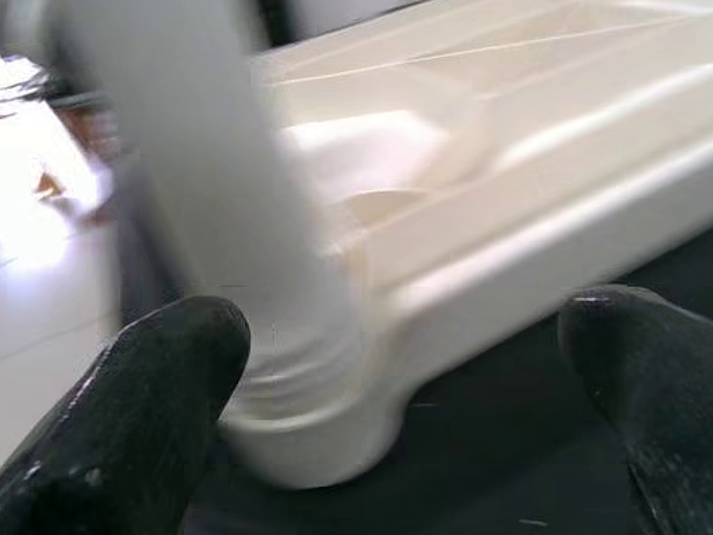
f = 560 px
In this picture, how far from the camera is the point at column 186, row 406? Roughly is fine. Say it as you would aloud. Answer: Seventy-five millimetres.
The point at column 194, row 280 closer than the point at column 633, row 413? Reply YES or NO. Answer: NO.
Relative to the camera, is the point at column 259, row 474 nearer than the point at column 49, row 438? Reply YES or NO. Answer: NO.
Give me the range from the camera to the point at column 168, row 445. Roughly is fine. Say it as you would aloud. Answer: Sixty-nine millimetres.
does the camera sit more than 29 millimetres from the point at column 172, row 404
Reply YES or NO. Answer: YES.
